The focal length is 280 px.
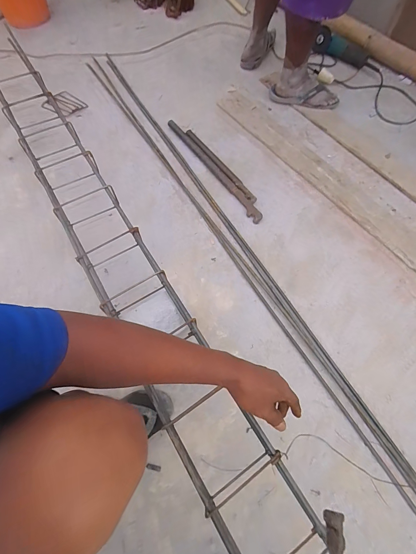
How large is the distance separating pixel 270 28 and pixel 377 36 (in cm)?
47.5

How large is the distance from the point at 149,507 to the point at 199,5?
229.0cm

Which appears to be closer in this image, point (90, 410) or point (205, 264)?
point (90, 410)

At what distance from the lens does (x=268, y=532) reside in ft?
1.957

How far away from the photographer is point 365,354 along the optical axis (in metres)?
0.758

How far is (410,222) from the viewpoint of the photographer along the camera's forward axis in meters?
0.937

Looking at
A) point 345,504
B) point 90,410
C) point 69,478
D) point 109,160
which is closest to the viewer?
point 69,478

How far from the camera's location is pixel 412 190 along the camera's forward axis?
3.321 ft

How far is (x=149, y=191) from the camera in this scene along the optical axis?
1029 mm

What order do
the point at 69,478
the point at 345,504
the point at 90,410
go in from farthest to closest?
the point at 345,504, the point at 90,410, the point at 69,478

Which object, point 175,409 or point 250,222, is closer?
point 175,409

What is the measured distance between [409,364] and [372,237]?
0.391 m

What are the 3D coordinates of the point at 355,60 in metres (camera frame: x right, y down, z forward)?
(0.690, -1.014, 1.312)

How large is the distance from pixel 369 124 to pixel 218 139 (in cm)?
63.9

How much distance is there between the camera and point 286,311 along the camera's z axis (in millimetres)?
795

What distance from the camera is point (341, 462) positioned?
0.639 meters

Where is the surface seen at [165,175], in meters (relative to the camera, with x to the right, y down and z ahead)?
(-0.161, -0.383, 1.055)

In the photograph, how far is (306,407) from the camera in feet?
2.336

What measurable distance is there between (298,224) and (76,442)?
0.870m

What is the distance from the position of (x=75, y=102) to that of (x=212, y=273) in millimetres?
1063

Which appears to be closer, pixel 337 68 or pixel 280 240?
pixel 280 240

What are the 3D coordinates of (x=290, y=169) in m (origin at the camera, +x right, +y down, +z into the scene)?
(0.310, -0.406, 1.054)

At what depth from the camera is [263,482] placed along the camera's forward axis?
0.632 m
